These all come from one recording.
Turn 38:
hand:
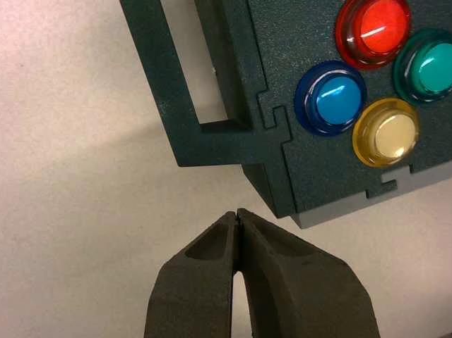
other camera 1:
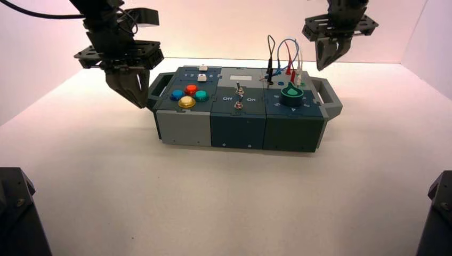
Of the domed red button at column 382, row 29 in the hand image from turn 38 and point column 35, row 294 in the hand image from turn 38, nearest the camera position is the domed red button at column 382, row 29 in the hand image from turn 38.
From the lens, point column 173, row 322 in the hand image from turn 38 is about 0.068 m away.
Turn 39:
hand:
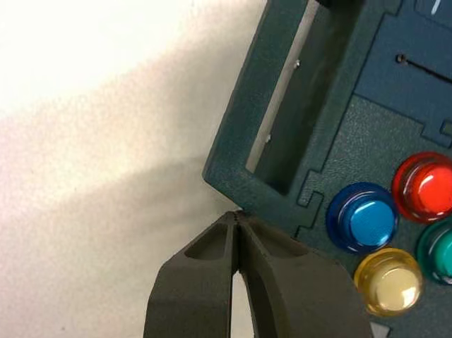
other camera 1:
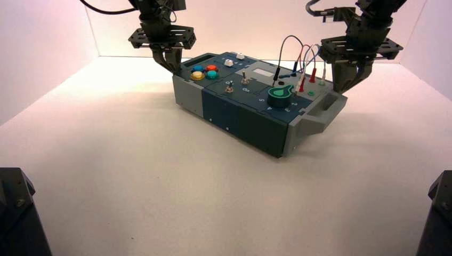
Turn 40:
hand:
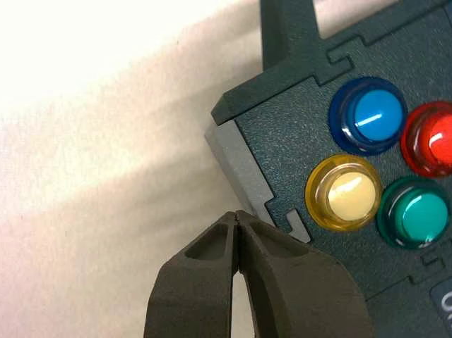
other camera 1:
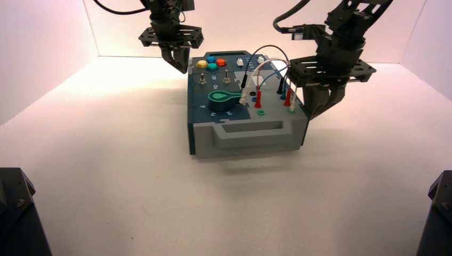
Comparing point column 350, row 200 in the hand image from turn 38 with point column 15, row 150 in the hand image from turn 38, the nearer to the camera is point column 350, row 200 in the hand image from turn 38.
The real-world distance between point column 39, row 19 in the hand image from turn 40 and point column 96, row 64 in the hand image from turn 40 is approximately 0.043 m.
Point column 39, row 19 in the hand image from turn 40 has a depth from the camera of 0.184 m.
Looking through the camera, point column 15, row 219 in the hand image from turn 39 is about 0.195 m away.
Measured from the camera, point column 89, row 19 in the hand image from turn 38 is 0.185 m away.
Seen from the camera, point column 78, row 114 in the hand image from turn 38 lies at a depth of 0.200 m.
